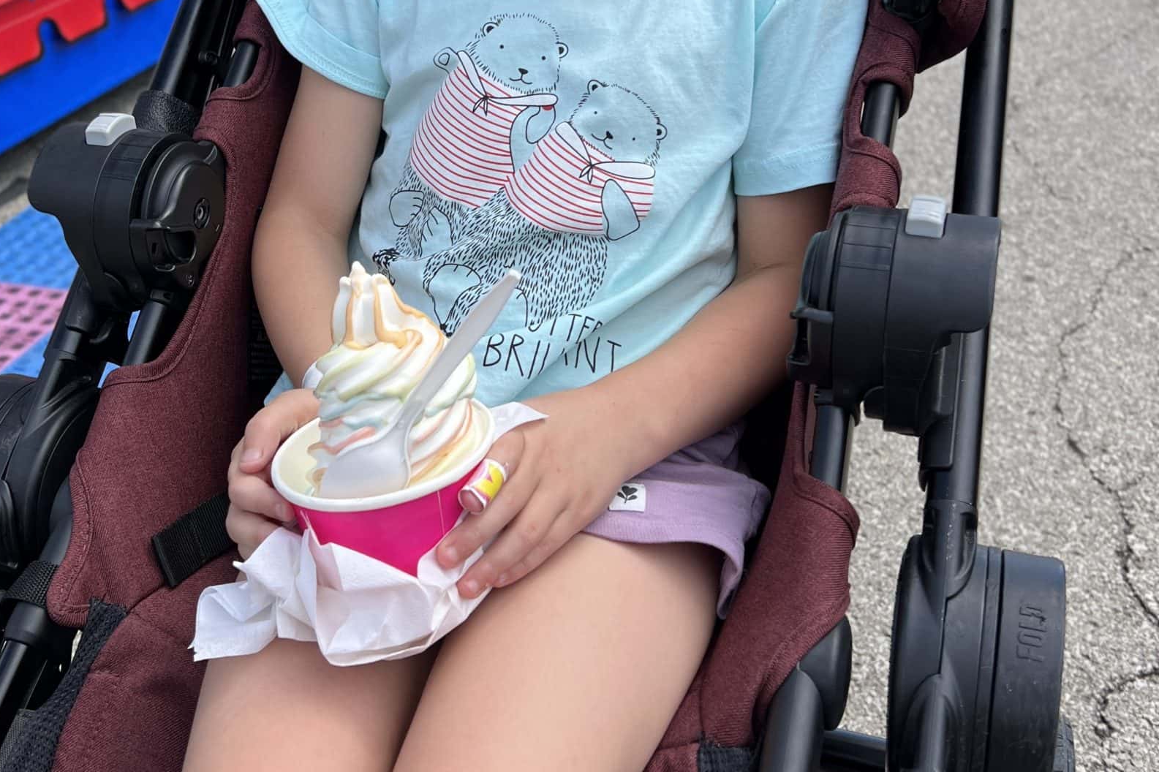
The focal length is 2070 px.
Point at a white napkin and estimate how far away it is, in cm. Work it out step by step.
Position in the image: (338, 593)
Edges: (191, 646), (544, 417)
Size in pixels = √((544 - 191)² + (646 - 417)²) = 421 px
Real size ≈ 15.2 cm
Depth = focal length × real size / size in pixels = 2070 × 15.2 / 421 = 74.7 cm
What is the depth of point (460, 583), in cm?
75.7
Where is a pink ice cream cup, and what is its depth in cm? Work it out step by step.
Position in the image: (382, 511)
Edges: (284, 498), (461, 509)
Size in pixels = √((461 - 284)² + (509 - 498)²) = 177 px
Real size ≈ 6.3 cm
Depth = focal length × real size / size in pixels = 2070 × 6.3 / 177 = 73.7 cm
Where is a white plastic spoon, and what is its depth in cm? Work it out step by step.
Position in the image: (394, 440)
Edges: (344, 498), (518, 273)
Size in pixels = √((518 - 344)² + (498 - 273)²) = 284 px
Real size ≈ 9.9 cm
Depth = focal length × real size / size in pixels = 2070 × 9.9 / 284 = 72.2 cm
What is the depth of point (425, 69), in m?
0.93
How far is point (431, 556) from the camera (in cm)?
74.5
